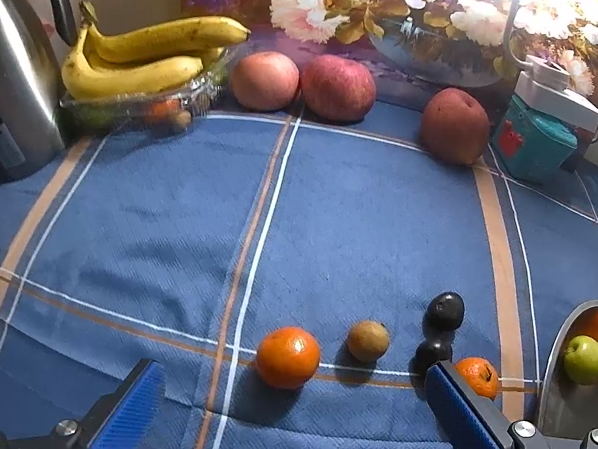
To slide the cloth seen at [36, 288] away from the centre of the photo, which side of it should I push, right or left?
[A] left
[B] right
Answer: B
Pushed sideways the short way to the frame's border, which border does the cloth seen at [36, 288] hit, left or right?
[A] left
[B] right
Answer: A
